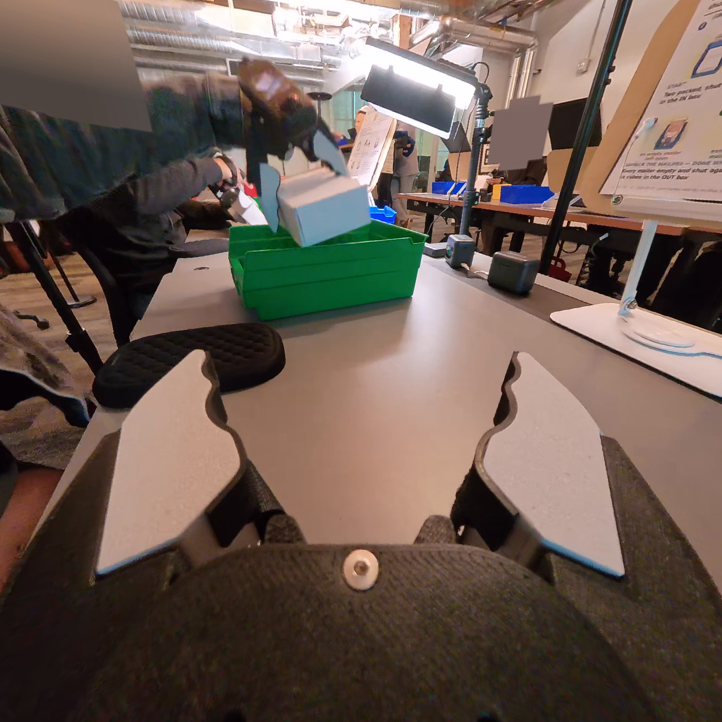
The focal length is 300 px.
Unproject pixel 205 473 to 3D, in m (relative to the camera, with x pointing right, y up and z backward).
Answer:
(-0.036, -0.026, -0.069)

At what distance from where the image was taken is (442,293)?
0.556 m

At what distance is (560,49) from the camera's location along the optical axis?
414.3cm

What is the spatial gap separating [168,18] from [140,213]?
587.7 centimetres

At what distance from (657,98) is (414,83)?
1.742ft

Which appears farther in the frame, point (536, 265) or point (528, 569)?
point (536, 265)

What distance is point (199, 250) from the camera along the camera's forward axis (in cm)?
84.3

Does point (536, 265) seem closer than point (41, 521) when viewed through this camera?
No

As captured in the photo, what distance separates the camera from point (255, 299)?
418mm

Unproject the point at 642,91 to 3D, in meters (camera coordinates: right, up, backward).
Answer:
(0.345, 0.331, -0.372)

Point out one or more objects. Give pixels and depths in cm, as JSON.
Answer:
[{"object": "mailer box", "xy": [324, 211], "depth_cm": 39.6}, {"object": "grey table", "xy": [382, 375], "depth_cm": 33.6}, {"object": "green bin", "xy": [332, 273], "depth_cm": 44.6}]

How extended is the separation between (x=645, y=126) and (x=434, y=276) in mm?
349

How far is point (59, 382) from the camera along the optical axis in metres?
0.345

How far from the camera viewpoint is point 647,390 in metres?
0.313

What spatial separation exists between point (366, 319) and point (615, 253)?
2.139 metres

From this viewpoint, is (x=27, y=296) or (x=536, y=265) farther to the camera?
(x=27, y=296)

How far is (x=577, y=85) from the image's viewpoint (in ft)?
13.242

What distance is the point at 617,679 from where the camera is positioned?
40mm
